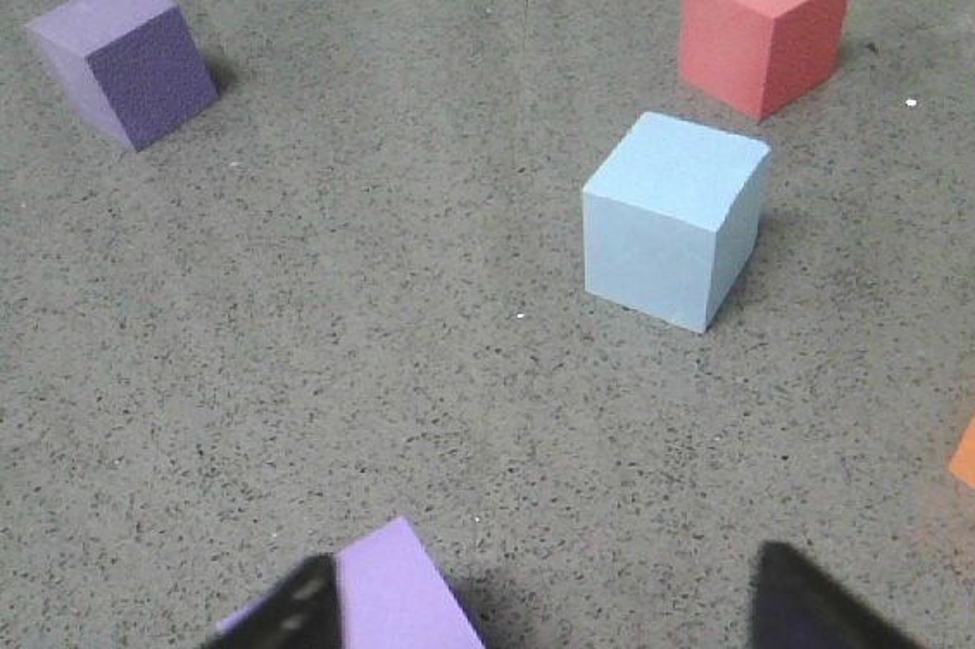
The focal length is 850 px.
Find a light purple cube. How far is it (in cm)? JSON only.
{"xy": [116, 45], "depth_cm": 44.9}
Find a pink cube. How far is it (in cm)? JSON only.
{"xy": [761, 45], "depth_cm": 43.5}
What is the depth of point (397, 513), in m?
0.332
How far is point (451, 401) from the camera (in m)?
0.364
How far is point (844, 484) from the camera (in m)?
0.327
